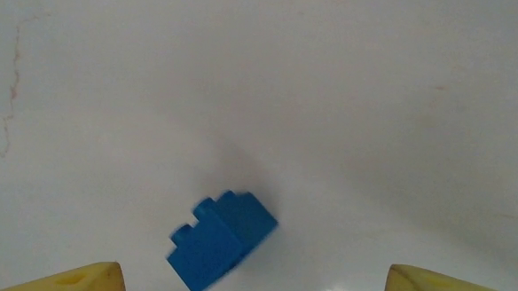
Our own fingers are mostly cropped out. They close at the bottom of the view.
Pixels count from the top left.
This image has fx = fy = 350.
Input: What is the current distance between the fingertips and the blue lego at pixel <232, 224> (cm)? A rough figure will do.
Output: 3 cm
